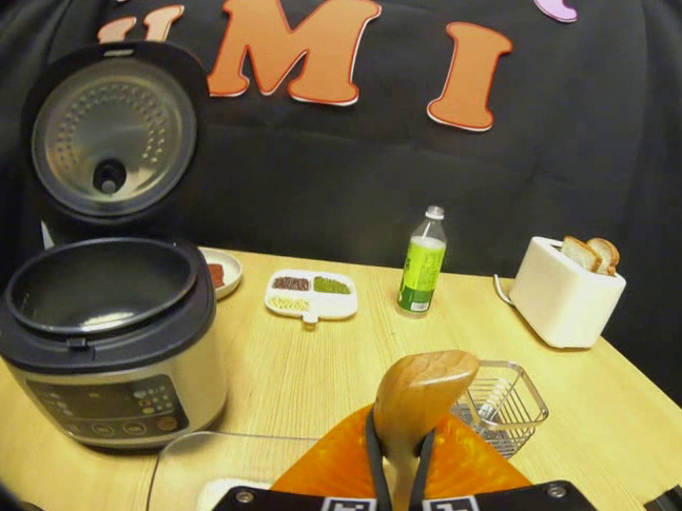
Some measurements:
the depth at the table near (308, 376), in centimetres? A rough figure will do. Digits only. 39
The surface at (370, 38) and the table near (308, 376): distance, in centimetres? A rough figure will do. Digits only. 72
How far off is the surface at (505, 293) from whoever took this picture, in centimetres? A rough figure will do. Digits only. 69
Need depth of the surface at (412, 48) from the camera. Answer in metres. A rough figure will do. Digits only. 0.59
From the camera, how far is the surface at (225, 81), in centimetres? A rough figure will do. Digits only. 62
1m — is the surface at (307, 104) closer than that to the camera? yes
